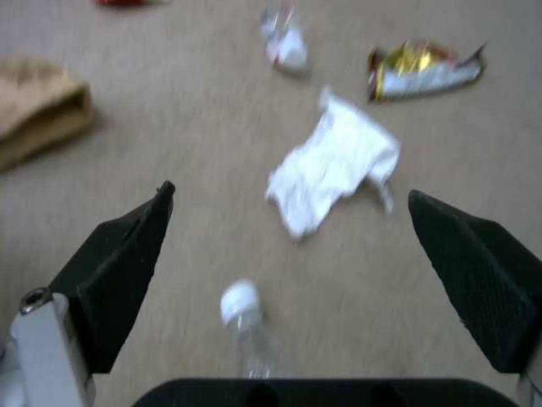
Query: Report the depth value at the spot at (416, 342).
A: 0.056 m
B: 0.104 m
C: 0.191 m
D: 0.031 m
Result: C
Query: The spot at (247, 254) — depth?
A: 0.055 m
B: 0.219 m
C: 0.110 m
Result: B
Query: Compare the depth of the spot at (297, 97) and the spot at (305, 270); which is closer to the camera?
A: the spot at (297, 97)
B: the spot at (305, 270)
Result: B
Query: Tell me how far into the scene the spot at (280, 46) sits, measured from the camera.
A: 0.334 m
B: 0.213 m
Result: A
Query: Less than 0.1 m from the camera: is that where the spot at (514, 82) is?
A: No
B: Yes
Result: A
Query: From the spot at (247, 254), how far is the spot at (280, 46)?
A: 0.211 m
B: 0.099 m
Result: A
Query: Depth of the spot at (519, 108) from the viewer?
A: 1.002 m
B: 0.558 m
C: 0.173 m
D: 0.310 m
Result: D
